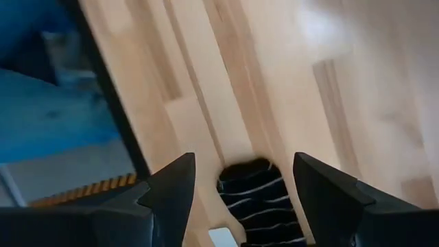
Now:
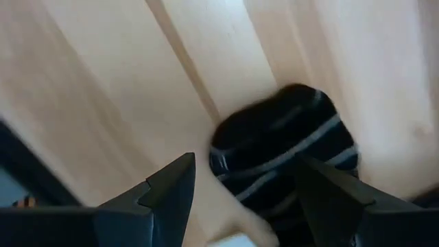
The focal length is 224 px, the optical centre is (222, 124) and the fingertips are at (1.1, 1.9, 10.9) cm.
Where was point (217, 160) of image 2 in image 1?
[219, 185]
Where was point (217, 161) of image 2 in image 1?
[219, 185]
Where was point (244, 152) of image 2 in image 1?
[233, 184]
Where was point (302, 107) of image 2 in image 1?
[263, 171]
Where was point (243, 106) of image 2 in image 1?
[237, 162]
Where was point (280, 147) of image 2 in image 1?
[252, 186]
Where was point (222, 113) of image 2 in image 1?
[226, 163]
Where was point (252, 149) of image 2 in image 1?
[237, 184]
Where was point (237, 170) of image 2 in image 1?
[228, 192]
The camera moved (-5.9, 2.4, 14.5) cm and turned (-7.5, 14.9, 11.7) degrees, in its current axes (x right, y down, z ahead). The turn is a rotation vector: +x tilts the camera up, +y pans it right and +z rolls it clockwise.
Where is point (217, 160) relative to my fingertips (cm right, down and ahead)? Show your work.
Same point in image 1: (219, 185)
Lens distortion: small
Corrected for the turn = (219, 185) rotated by (7.5, -14.9, -11.7) degrees = (170, 161)
Parallax in x = 170 - 217 = -47 px
Pixels from centre = 170 - 222 = -52 px
Depth = (focal length · move right - pixels from centre · move ahead) / parallax = (224 · (-5.9) - (-52) · 14.5) / (-47) = (-1321.6 - (-754)) / (-47) = -567.6 / (-47) = 12.1 cm
Right of the camera = (x - centre x) · depth / focal length = (217 - 222) · 12.1 / 224 = -0.3 cm
Down from the camera = (y - centre y) · depth / focal length = (160 - 124) · 12.1 / 224 = 1.9 cm
From the fingertips = (right, down, depth) - fingertips = (-0.3, 1.9, 12.1) - (1.1, 1.9, 10.9) = (-1.4, 0.0, 1.2) cm
If I closed now, would that point be between the fingertips? maybe
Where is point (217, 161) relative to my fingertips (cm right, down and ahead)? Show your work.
Same point in image 1: (219, 185)
Lens distortion: small
Corrected for the turn = (219, 185) rotated by (7.5, -14.9, -11.7) degrees = (170, 161)
Parallax in x = 170 - 217 = -47 px
Pixels from centre = 170 - 222 = -52 px
Depth = (focal length · move right - pixels from centre · move ahead) / parallax = (224 · (-5.9) - (-52) · 14.5) / (-47) = (-1321.6 - (-754)) / (-47) = -567.6 / (-47) = 12.1 cm
Right of the camera = (x - centre x) · depth / focal length = (217 - 222) · 12.1 / 224 = -0.3 cm
Down from the camera = (y - centre y) · depth / focal length = (161 - 124) · 12.1 / 224 = 2.0 cm
From the fingertips = (right, down, depth) - fingertips = (-0.3, 2.0, 12.1) - (1.1, 1.9, 10.9) = (-1.4, 0.1, 1.2) cm
If I closed now, would that point be between the fingertips? maybe
